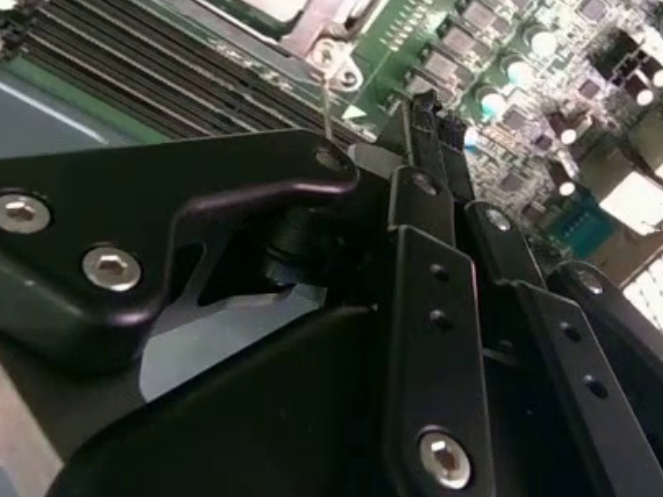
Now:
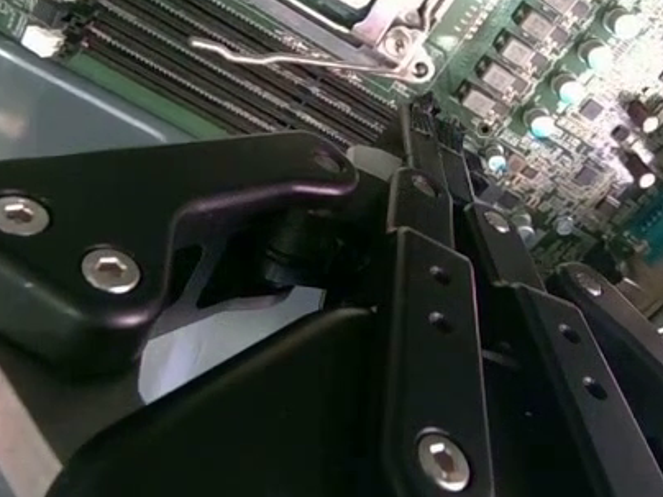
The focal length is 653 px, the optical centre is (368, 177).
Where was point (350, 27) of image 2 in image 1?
[278, 38]
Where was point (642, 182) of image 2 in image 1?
[562, 190]
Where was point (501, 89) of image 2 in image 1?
hidden
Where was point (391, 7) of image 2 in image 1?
[317, 20]
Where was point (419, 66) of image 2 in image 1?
[348, 76]
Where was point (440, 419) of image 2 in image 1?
on the gripper
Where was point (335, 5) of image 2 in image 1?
[264, 18]
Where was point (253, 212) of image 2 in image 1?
on the gripper
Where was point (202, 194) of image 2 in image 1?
on the gripper
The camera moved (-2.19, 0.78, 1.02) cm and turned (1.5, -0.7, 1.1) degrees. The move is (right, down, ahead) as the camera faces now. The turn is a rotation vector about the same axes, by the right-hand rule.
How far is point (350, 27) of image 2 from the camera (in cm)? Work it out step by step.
Match in image 1: (278, 38)
Lens distortion: small
With the camera's turn undone = (278, 38) rotated by (-1.5, 0.7, -1.1) degrees = (284, 58)
Shift in x = 284 - 350 = -66 px
Pixels from centre = 284 - 368 = -84 px
Depth = (focal length · move right - pixels from centre · move ahead) / shift = (653 · (-2.19) - (-84) · 1.02) / (-66) = (-1430.07 - (-85.68)) / (-66) = -1344.39 / (-66) = 20.4 cm
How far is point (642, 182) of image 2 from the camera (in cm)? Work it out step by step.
Match in image 1: (562, 190)
Lens distortion: small
With the camera's turn undone = (562, 190) rotated by (-1.5, 0.7, -1.1) degrees = (571, 203)
Shift in x = 571 - 642 = -71 px
Pixels from centre = 571 - 368 = 203 px
Depth = (focal length · move right - pixels from centre · move ahead) / shift = (653 · (-2.19) - 203 · 1.02) / (-71) = (-1430.07 - 207.06) / (-71) = -1637.13 / (-71) = 23.1 cm
